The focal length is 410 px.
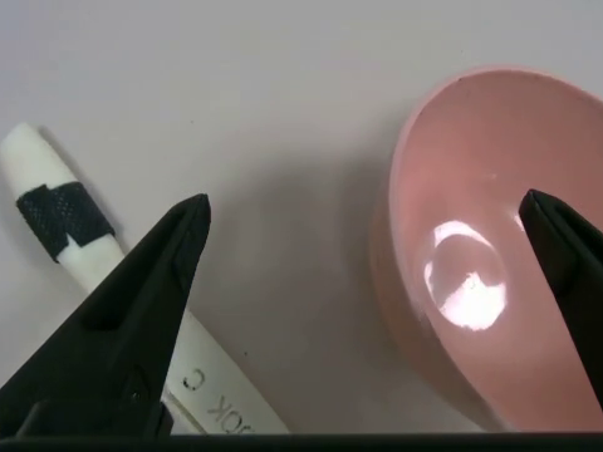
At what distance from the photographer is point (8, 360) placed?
0.528 feet

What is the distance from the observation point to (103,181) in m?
0.195

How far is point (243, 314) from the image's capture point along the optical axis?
184 mm

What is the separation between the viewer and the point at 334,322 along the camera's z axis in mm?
191

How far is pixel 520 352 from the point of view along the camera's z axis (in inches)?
7.64

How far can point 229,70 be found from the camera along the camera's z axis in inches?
9.24

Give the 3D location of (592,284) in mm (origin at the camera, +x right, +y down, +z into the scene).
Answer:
(68, 14, 90)

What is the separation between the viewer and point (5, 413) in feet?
0.227

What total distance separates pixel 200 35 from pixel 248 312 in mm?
160

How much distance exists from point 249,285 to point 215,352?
0.112ft

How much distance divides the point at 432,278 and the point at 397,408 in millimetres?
67

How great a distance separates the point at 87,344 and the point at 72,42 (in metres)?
0.198

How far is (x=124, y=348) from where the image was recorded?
7.9cm

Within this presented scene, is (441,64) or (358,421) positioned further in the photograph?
(441,64)

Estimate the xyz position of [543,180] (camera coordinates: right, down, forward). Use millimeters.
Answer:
(131, -25, 212)

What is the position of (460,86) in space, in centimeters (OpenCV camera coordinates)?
(7.0, -6.2, 17.6)

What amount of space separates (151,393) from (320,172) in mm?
152

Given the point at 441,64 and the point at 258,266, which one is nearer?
the point at 258,266

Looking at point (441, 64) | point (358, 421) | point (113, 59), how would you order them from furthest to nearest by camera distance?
point (441, 64) → point (113, 59) → point (358, 421)

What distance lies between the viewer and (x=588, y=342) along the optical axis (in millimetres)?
91

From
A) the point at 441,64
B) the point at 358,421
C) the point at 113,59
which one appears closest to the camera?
the point at 358,421

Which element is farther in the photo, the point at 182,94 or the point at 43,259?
the point at 182,94
